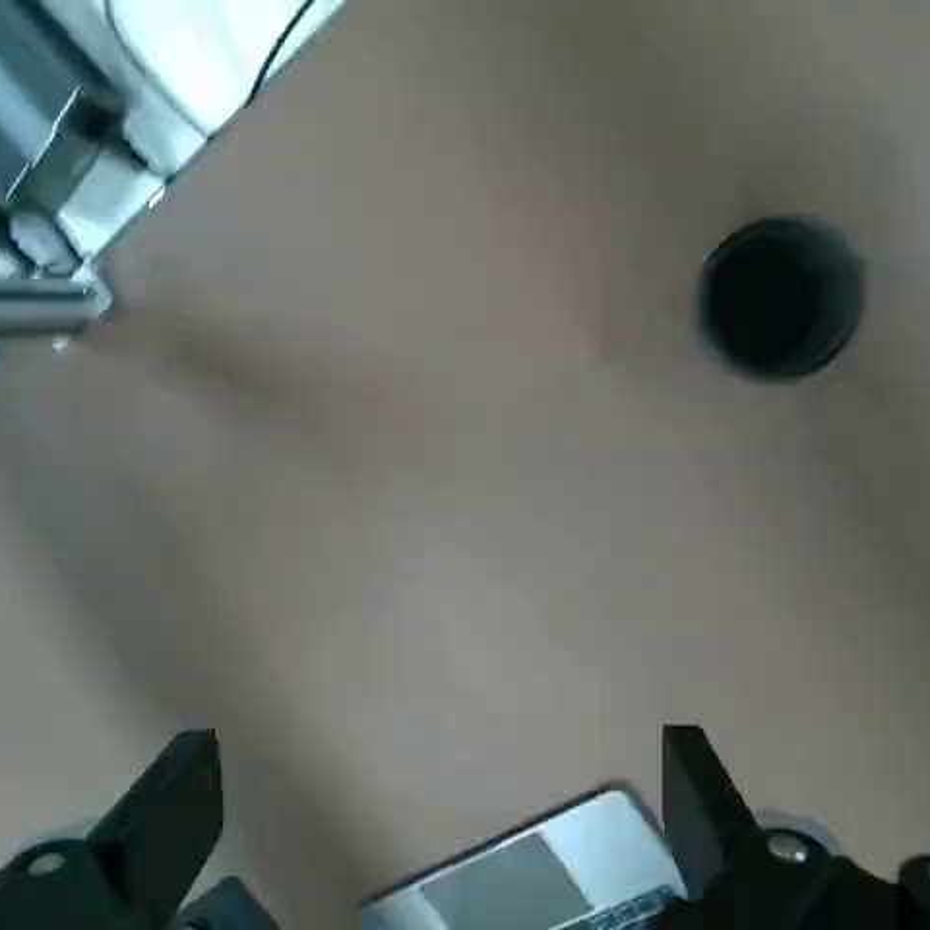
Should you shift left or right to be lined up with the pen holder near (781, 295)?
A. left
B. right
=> B
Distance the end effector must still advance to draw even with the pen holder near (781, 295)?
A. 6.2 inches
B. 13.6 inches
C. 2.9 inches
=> B
